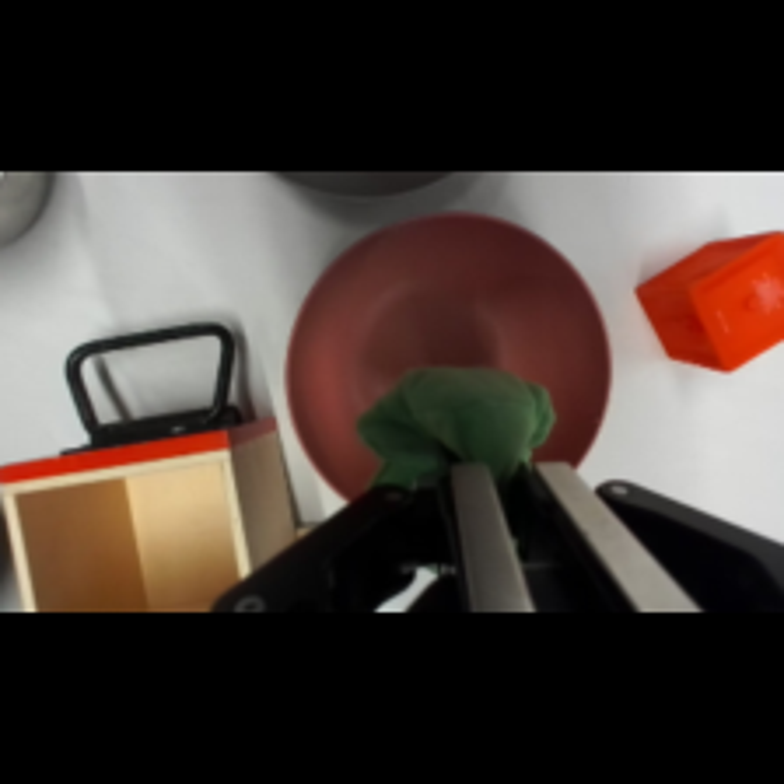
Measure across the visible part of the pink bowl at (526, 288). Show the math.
Real span ≈ 16.9 cm
Edges: (287, 373), (602, 325)
Span in pixels = √((602 - 287)² + (373 - 325)²) = 319 px
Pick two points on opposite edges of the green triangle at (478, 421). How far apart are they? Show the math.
Real span ≈ 6.5 cm
Edges: (362, 436), (550, 412)
Span in pixels = √((550 - 362)² + (436 - 412)²) = 190 px
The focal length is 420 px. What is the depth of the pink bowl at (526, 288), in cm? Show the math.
Distance from the camera = focal length × real span / span in pixels = 420 × 16.9 / 319 = 22.3 cm
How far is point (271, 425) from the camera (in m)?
0.28
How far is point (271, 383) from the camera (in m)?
0.29
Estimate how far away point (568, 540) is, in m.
0.09
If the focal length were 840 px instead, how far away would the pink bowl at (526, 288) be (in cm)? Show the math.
Distance from the camera = focal length × real span / span in pixels = 840 × 16.9 / 319 = 44.5 cm
